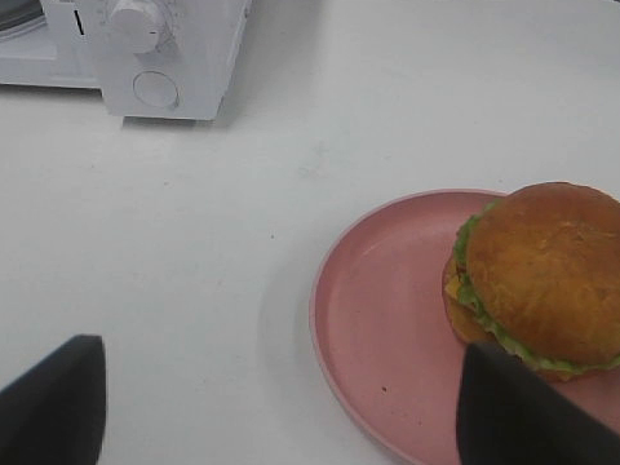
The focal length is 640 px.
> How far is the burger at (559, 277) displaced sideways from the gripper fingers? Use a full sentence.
Taken left-right from the claw, the burger at (559, 277) is located 12.1 cm to the right.
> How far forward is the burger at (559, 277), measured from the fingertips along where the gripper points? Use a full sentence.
The fingertips would draw even with the burger at (559, 277) after a forward move of 15.0 cm.
